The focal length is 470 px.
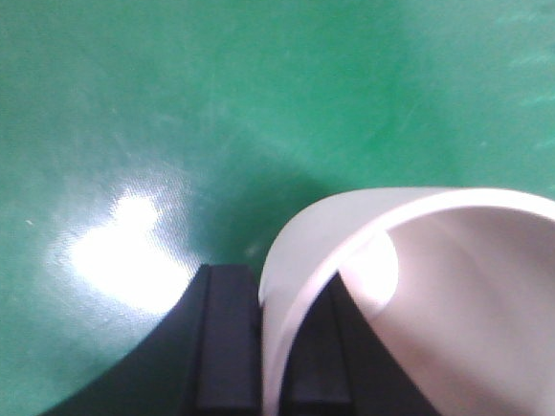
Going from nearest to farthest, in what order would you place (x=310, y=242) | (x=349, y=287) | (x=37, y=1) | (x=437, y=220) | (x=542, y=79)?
(x=310, y=242) < (x=437, y=220) < (x=349, y=287) < (x=37, y=1) < (x=542, y=79)

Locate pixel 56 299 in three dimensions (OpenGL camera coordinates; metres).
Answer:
(-0.091, -0.038, -0.196)

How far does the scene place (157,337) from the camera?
8.5cm

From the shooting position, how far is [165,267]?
0.20 metres

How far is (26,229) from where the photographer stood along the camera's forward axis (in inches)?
7.75

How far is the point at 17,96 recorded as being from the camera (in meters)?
0.20

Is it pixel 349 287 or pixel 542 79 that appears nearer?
pixel 349 287

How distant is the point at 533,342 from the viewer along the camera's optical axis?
120 mm

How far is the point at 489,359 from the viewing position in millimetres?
133

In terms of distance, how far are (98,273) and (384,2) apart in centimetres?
18.0

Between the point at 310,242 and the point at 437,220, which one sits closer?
the point at 310,242

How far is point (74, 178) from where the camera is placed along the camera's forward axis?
20.1 centimetres

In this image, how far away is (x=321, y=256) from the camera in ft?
0.28

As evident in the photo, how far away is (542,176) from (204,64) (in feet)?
0.54

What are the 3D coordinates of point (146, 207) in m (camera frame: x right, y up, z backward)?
(-0.057, 0.000, -0.203)

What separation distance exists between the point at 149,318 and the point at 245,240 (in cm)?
5.1

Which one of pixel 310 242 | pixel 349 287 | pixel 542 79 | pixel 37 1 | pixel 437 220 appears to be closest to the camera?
pixel 310 242

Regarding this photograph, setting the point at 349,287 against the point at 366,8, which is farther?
the point at 366,8

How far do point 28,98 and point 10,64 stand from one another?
0.02 m

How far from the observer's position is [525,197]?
0.282ft

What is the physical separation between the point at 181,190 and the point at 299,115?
6.3 cm

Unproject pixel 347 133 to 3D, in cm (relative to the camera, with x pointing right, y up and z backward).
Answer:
(3.2, 3.4, -21.5)

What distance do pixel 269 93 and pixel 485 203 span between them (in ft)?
0.48
